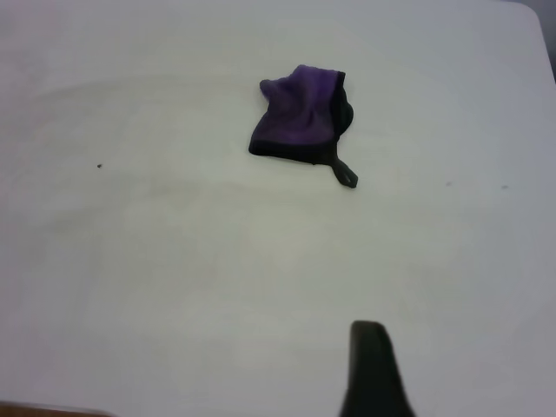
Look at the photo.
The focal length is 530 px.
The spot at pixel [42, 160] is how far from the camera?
56.5 cm
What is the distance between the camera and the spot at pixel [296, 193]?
55.4 cm
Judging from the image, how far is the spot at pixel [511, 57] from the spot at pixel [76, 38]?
53.5 cm
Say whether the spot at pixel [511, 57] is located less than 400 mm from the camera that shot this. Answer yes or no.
no
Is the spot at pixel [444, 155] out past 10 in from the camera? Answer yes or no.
yes
